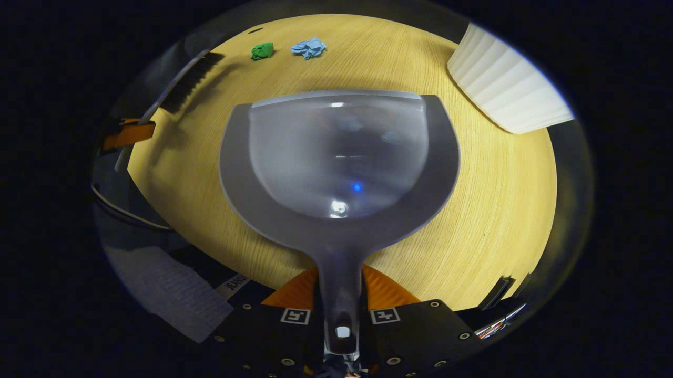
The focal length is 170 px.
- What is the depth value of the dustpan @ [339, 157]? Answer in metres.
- It's roughly 0.141 meters from the lens.
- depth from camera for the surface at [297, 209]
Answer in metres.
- It's about 0.146 meters away.
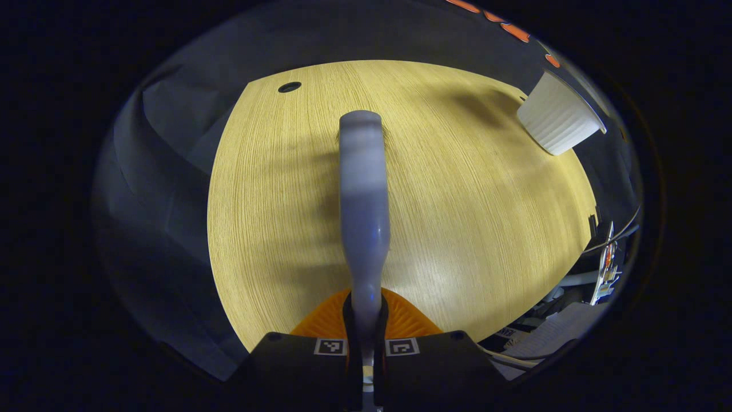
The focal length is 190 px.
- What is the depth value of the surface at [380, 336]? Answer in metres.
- It's roughly 0.070 meters from the lens.
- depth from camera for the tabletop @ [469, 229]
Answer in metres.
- It's about 0.201 meters away.
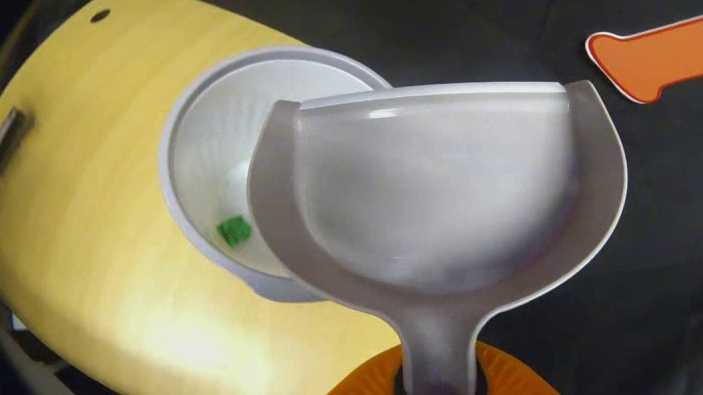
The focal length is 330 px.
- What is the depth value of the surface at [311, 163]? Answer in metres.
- It's roughly 0.163 meters from the lens.
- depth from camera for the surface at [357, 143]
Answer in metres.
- It's about 0.158 meters away.
